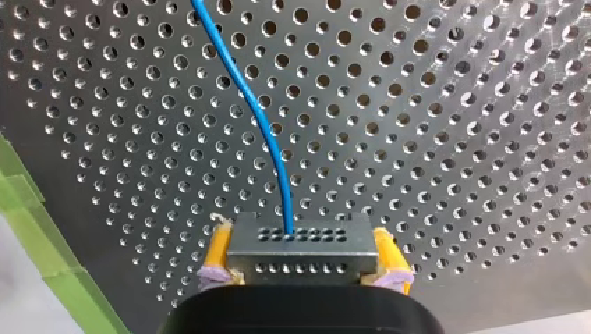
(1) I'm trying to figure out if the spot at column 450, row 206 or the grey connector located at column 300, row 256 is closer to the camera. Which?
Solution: the grey connector located at column 300, row 256
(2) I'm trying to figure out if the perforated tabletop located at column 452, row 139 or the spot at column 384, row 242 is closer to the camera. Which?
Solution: the spot at column 384, row 242
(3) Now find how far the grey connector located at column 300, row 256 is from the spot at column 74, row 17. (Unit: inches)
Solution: 9.0 in
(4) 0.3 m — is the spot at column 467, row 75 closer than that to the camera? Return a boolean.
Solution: true
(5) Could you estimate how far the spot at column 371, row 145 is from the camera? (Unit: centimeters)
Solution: 27.8 cm
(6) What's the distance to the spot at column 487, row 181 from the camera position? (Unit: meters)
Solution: 0.285 m
